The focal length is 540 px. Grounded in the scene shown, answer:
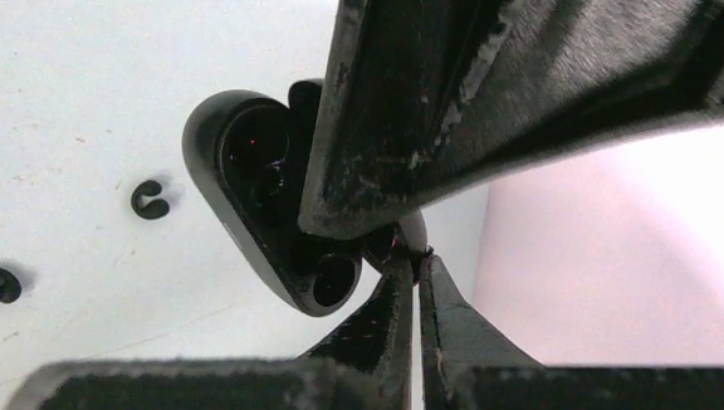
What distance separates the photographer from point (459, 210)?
66.3 cm

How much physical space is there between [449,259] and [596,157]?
215 millimetres

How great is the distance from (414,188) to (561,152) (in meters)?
0.03

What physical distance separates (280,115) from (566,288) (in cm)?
59.9

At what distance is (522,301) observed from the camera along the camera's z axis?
0.69 metres

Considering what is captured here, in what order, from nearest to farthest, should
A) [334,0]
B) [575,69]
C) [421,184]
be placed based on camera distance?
[575,69], [421,184], [334,0]

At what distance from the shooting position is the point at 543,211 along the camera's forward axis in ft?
2.16

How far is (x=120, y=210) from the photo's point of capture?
38.3 cm

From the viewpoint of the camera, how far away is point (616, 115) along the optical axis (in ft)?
0.31

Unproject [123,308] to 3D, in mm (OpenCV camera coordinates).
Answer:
(-166, 73, 399)

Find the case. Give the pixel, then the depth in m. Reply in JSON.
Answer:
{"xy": [259, 191], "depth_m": 0.122}

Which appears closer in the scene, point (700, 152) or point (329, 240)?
point (329, 240)

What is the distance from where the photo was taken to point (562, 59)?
9.0 cm

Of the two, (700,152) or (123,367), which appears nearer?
(123,367)

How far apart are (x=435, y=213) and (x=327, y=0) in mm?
275

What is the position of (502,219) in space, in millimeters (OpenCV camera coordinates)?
(186, 19, 700)

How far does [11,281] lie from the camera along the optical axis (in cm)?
34.3

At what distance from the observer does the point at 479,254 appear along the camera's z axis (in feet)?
2.36
